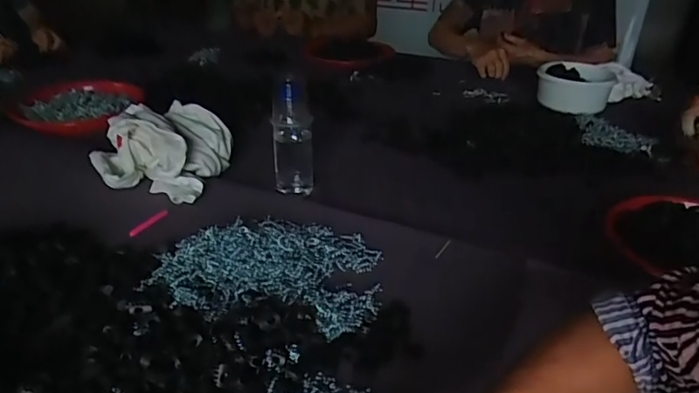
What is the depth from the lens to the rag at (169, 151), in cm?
80.1
